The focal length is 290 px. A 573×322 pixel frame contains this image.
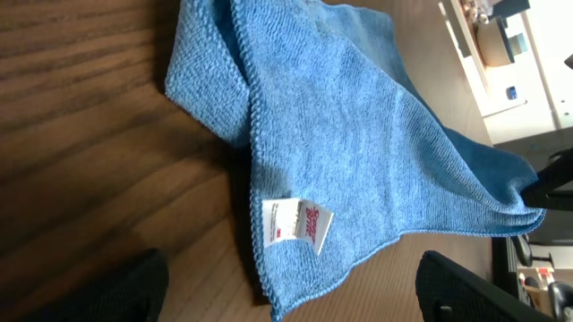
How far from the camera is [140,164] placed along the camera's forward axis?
10.4 centimetres

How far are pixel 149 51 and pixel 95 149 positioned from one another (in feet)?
0.15

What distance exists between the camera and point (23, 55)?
87 millimetres

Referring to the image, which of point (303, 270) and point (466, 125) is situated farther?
point (466, 125)

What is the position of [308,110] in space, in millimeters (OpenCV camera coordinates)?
(11, -29, 163)

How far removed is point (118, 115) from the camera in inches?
4.04

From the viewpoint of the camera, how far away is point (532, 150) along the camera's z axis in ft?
10.17

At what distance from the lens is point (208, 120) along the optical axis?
123mm

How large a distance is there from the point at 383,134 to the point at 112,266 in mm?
193

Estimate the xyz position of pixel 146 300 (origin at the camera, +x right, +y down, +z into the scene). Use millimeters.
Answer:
(-42, 41, 84)

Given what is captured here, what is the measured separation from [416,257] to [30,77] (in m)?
0.28

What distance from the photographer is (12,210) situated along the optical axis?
77 millimetres

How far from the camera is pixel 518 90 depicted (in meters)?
3.15

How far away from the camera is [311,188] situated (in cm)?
16.0

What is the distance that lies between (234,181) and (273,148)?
0.076 ft

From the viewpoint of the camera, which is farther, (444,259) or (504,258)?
(504,258)

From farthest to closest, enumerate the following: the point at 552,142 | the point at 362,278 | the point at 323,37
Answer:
the point at 552,142, the point at 362,278, the point at 323,37

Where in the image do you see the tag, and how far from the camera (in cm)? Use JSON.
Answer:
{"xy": [295, 222], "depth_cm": 13.7}
